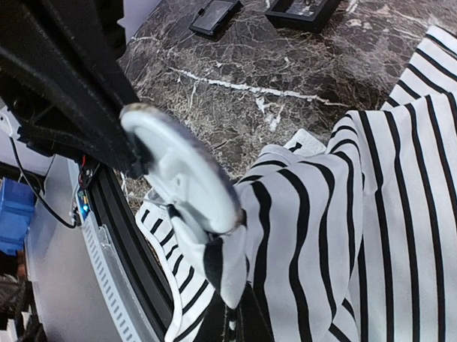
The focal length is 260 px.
Operator: Hit the small black open box seen at (304,3) sideways toward the nearest side edge of the frame. Which way is that, left or right?
1) right
2) left
Robot: 1
Operator: Which side of the image centre has room free of the garment seen at (360,229), left or right?
1) right
2) left
Robot: 2
Operator: Suppose the garment seen at (360,229) gets bumped leftward in the photo. Does that move it toward the centre?
1) no
2) yes
Robot: 2
